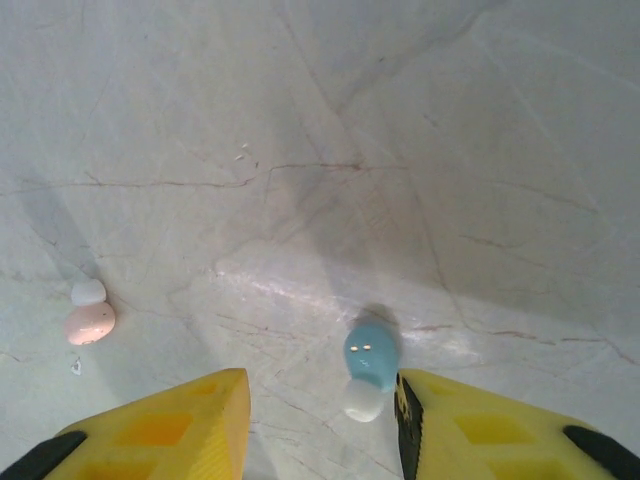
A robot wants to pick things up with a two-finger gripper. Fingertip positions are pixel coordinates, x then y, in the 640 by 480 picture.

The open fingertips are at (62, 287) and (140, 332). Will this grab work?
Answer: Yes

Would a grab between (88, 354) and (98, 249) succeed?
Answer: Yes

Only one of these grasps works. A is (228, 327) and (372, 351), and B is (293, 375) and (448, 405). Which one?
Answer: B

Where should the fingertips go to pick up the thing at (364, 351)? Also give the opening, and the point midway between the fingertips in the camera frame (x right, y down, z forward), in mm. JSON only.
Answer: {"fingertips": [[343, 421], [415, 320]], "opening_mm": 48, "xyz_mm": [20, 43, 127]}

